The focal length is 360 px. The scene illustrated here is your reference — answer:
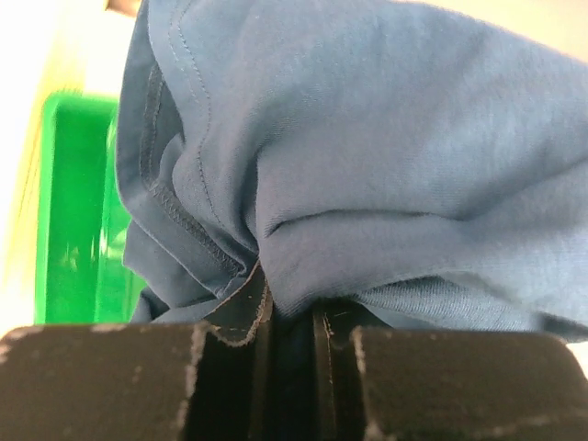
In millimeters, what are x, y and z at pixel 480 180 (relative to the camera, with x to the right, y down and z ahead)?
(53, -12, 104)

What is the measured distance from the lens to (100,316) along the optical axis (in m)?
0.34

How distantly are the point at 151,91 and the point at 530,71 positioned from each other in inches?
5.80

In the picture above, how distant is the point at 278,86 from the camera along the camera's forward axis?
0.10 metres

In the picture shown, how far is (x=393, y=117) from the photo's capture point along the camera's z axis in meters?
0.10

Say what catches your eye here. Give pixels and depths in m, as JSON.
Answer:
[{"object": "t-shirt", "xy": [367, 156], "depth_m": 0.099}]

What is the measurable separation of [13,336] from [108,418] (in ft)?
0.04

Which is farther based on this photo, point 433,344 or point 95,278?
point 95,278

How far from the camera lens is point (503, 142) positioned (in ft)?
0.35

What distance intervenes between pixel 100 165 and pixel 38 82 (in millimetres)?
77

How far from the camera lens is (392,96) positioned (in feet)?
0.36

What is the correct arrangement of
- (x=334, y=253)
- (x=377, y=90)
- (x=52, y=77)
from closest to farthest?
(x=334, y=253) → (x=377, y=90) → (x=52, y=77)

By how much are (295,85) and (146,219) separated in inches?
3.25

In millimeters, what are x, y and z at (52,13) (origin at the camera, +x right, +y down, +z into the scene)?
(-188, -161, 273)

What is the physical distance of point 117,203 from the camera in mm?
318

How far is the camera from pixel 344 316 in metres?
0.09

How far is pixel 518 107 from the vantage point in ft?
0.36

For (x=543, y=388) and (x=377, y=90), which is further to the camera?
(x=377, y=90)
